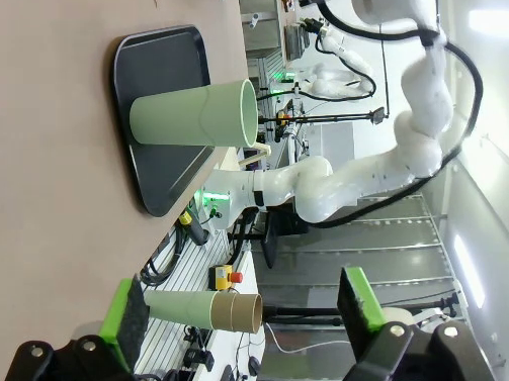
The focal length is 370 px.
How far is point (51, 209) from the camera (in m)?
0.321
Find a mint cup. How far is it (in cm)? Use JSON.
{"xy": [217, 115], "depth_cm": 41.8}
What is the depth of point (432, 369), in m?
0.090
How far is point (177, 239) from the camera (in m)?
0.936
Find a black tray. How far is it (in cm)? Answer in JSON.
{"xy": [156, 62], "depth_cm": 55.8}
